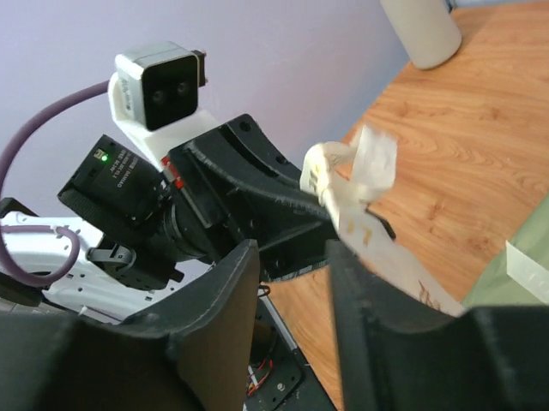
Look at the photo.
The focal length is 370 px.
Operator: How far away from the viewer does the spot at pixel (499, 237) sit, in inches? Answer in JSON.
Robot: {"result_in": 16.8}
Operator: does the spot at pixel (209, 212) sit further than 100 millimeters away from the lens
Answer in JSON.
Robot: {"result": true}
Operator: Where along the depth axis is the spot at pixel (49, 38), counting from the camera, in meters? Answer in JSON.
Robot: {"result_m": 0.595}
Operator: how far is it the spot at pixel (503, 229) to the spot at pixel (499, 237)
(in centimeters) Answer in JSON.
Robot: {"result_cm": 1.1}
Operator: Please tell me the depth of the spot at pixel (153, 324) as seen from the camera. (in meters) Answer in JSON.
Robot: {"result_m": 0.067}
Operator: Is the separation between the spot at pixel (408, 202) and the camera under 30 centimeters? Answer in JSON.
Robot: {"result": false}
